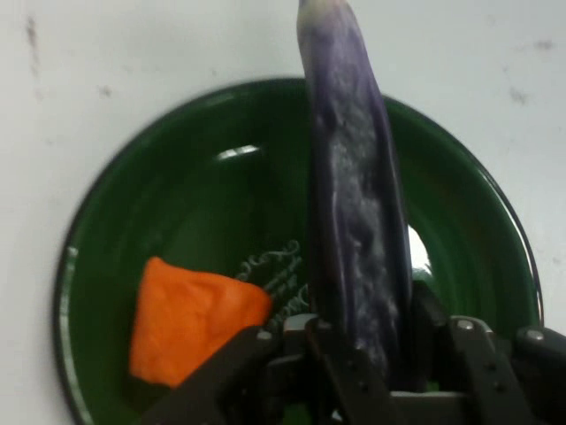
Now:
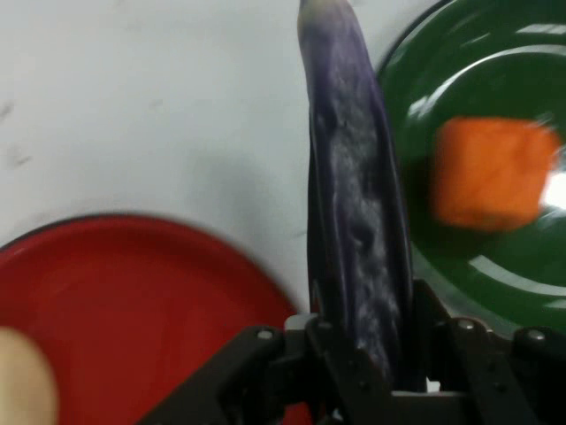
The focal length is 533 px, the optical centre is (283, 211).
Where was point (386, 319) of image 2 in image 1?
moved
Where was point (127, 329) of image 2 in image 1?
out of view
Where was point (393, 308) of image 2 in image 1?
moved
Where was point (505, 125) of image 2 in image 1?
[200, 284]
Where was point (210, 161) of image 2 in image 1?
out of view
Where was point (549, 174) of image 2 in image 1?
hidden
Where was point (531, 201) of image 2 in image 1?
hidden
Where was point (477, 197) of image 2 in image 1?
[161, 374]
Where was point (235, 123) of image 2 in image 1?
out of view
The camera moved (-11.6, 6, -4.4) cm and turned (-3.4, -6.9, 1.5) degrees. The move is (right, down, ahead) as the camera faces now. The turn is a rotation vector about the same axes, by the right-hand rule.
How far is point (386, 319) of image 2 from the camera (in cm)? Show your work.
In image 1: it moved, so can't triangulate
Depth by eye: about 16.0 cm
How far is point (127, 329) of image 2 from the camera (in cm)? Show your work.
In image 1: out of view, so can't triangulate
Depth by eye: about 31.5 cm
